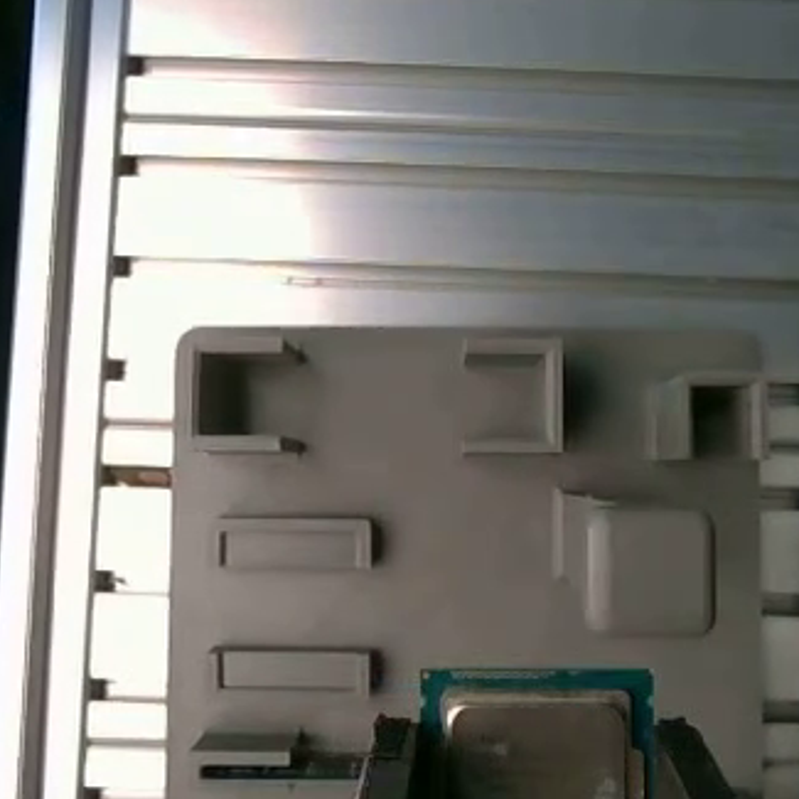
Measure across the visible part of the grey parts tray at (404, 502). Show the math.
Actual size ≈ 21.6 cm
Edge pixels: (173, 581), (758, 581)
Size in the image = 758 - 173 = 585 px
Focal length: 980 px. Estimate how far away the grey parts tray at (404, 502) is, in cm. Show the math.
Distance from the camera = focal length · actual size / size in the image = 980 · 21.6 / 585 = 36.2 cm
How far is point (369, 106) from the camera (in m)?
0.379
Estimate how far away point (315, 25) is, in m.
0.381
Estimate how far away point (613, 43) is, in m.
0.381
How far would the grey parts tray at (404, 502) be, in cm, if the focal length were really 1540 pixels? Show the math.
Distance from the camera = focal length · actual size / size in the image = 1540 · 21.6 / 585 = 56.9 cm
